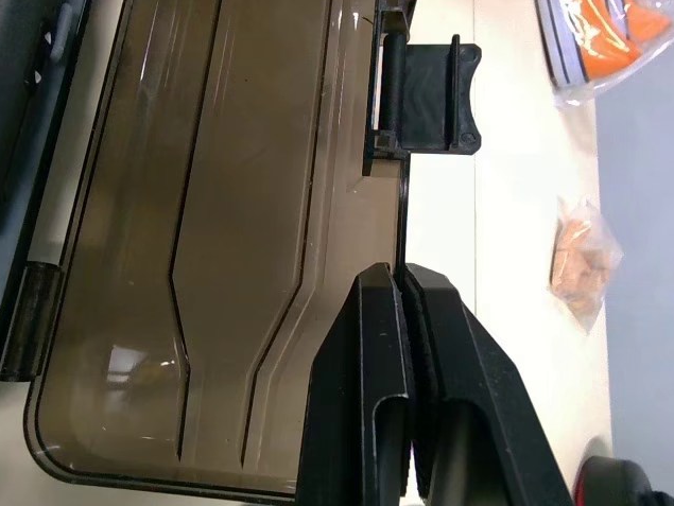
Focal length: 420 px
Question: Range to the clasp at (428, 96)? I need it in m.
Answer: 0.109 m

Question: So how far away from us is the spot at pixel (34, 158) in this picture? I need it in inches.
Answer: 4.7 in

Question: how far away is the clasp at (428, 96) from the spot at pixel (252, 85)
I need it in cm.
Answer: 5.8 cm

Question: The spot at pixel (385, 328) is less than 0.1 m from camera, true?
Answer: yes

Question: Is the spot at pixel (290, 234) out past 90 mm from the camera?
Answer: yes

